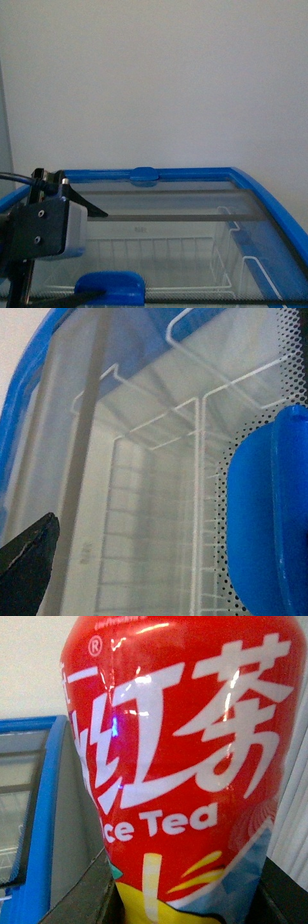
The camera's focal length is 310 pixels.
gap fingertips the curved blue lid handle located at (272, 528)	3.1 cm
